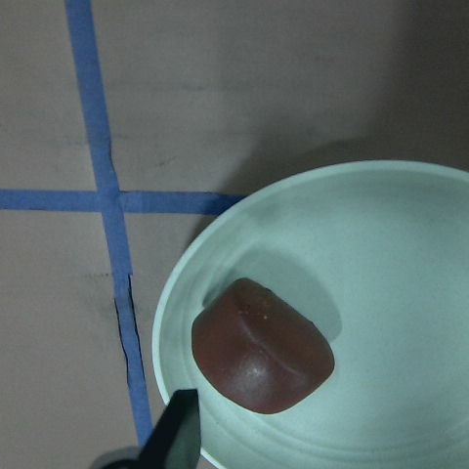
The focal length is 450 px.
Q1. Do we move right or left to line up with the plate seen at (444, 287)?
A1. right

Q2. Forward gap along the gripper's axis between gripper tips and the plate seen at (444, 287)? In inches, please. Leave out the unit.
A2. 2.1

